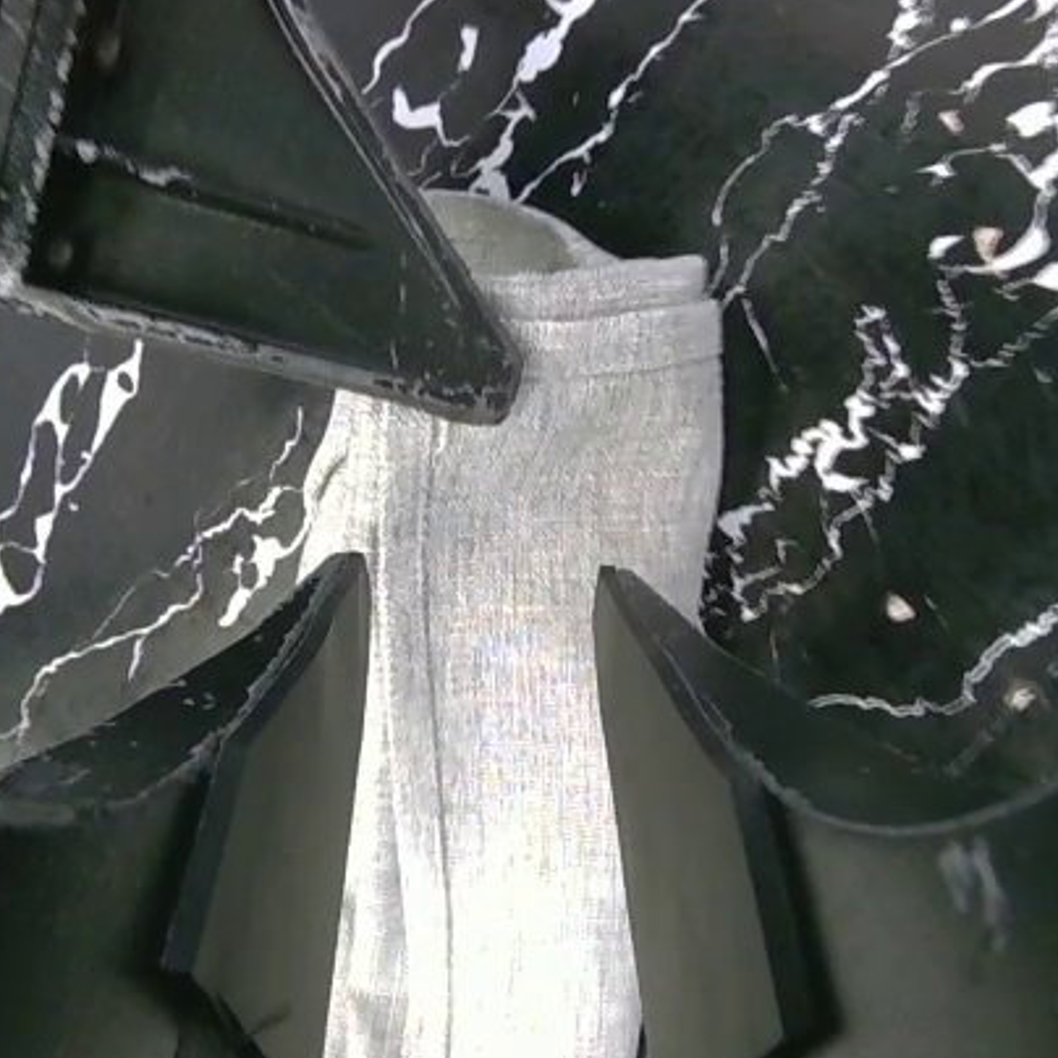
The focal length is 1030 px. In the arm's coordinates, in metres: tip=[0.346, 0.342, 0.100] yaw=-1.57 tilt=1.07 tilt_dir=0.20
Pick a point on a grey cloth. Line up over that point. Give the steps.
Grey cloth: pixel (485, 957)
Spot straight below the gripper: (573, 602)
Offset right in the image ~ -0.022 m
Offset up in the image ~ -0.070 m
Image right, in the arm's axes = (cos(yaw), sin(yaw)) = (cos(-1.57), sin(-1.57)) = (0.001, -1.000)
Image up, in the arm's axes = (-sin(yaw), cos(yaw)) = (1.000, 0.001)
Move = offset right * image right + offset up * image up = -0.022 * (0.001, -1.000) + (-0.070) * (1.000, 0.001) = (-0.070, 0.022) m
Goal = tip + move = (0.346, 0.342) + (-0.070, 0.022) = (0.276, 0.364) m
Length of the move = sqrt((-0.070)**2 + 0.022**2) = 0.073 m
Lined up to begin with (within 0.02 m)? 0.073 >= 0.02, so no
